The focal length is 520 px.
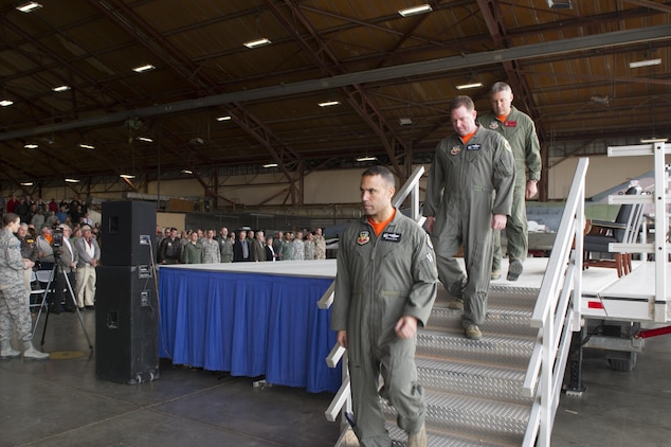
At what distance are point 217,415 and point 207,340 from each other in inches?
55.3

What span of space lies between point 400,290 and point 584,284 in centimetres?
237

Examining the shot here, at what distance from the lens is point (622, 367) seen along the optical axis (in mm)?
6928

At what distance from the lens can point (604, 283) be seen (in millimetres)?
4764

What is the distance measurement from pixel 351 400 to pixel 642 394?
428 cm

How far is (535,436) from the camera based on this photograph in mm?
3026

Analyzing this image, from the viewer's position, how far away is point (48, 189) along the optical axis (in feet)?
124

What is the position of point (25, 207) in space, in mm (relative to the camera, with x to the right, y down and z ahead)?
(-11445, -611, 18605)

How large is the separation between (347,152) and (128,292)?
2121 centimetres

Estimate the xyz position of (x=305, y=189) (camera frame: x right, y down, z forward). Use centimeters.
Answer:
(-163, -183, 2777)

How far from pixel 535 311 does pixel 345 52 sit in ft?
51.9

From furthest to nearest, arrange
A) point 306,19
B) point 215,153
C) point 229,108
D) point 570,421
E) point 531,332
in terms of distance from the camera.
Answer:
point 215,153 → point 229,108 → point 306,19 → point 570,421 → point 531,332

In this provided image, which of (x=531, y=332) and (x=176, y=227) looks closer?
(x=531, y=332)

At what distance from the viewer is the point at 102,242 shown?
5.76m

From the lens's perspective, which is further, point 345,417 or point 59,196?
point 59,196

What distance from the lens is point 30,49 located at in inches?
790

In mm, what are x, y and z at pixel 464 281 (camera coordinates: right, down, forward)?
(1011, 457, 4149)

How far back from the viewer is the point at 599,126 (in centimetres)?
2106

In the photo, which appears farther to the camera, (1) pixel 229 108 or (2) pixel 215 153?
(2) pixel 215 153

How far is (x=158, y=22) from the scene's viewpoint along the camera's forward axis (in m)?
16.9

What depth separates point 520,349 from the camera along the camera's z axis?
12.1 feet

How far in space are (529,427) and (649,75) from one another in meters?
17.4

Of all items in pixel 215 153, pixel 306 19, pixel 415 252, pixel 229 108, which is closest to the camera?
pixel 415 252
